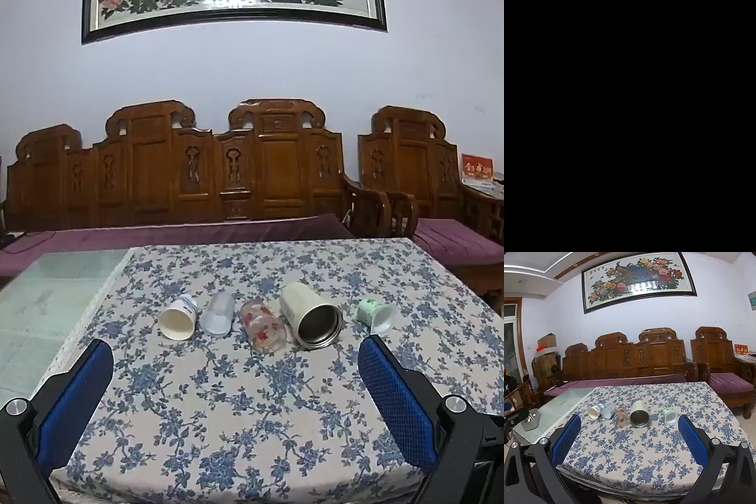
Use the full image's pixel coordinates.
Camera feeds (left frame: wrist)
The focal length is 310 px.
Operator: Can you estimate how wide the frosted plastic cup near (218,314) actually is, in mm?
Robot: ~59mm
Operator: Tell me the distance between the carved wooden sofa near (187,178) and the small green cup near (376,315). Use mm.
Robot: ~1322mm
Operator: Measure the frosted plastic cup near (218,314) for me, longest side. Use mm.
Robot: ~87mm
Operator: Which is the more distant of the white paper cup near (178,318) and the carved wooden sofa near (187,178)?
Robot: The carved wooden sofa
